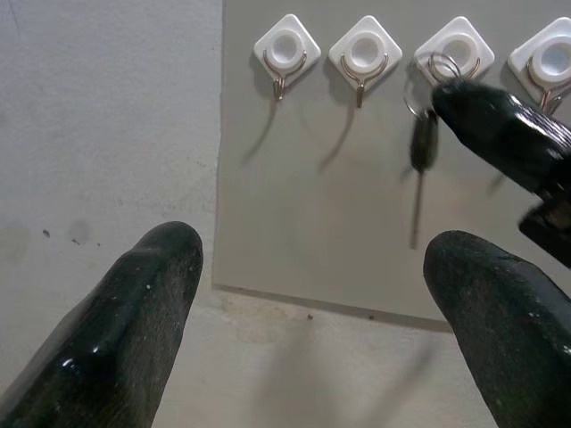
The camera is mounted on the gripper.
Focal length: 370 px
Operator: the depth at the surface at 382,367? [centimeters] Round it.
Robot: 33 centimeters
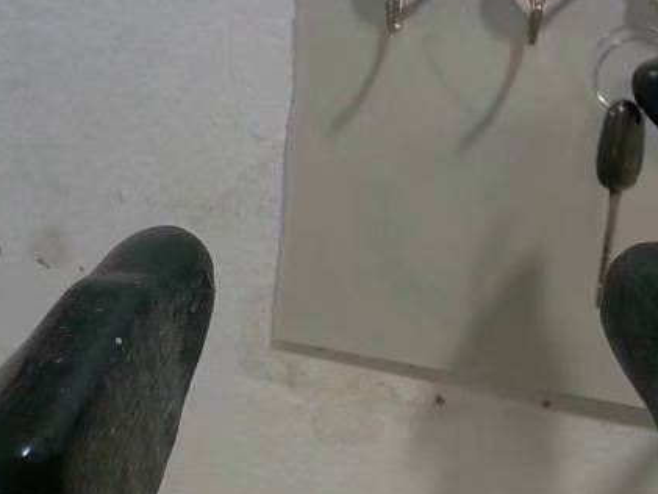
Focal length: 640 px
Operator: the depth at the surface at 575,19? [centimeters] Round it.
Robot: 27 centimeters
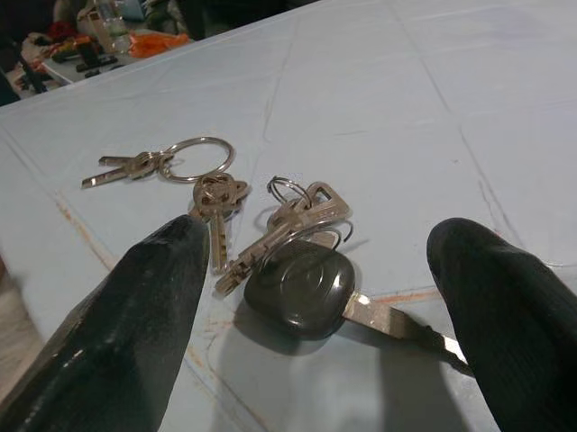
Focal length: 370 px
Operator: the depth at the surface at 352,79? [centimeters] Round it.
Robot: 29 centimeters
